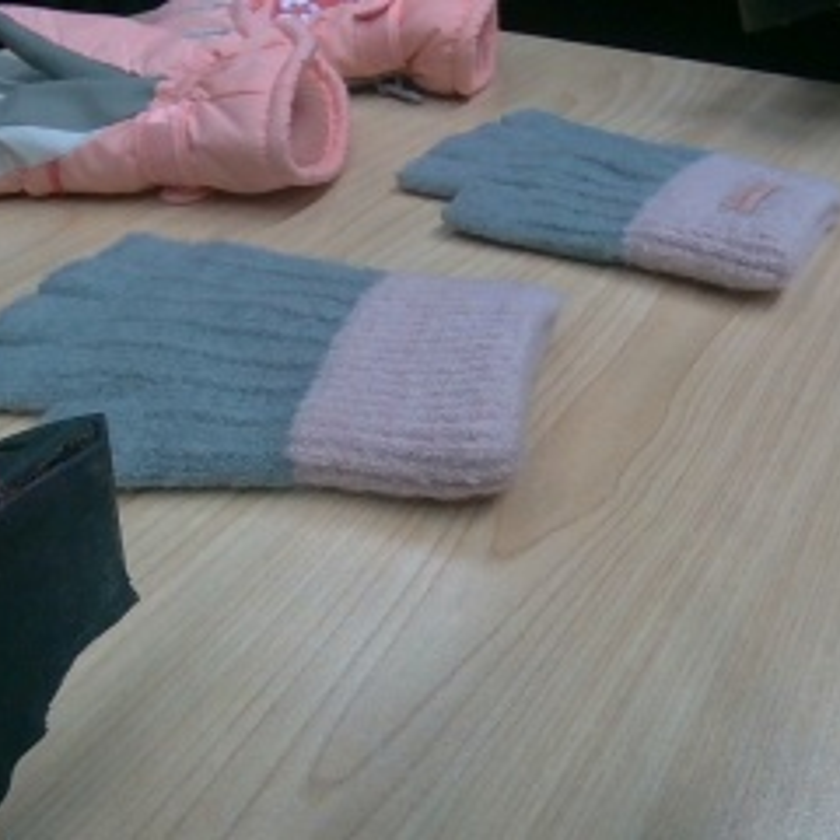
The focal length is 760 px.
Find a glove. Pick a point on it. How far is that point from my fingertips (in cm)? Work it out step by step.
Where the fingertips would meet: pixel (484, 471), depth ≈ 11.4 cm
Glove: pixel (561, 187), depth ≈ 27.5 cm
Ahead = object depth - fingertip depth = 27.5 - 11.4 = 16.1 cm
Right of the fingertips ≈ 4.2 cm
Down from the fingertips ≈ -9.2 cm
Total distance = √(ahead² + right² + down²) = √(16.1² + 4.2² + (-9.2)²) = 19.0 cm
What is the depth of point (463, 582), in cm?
15.7
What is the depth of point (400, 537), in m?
0.167
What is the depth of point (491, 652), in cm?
14.4
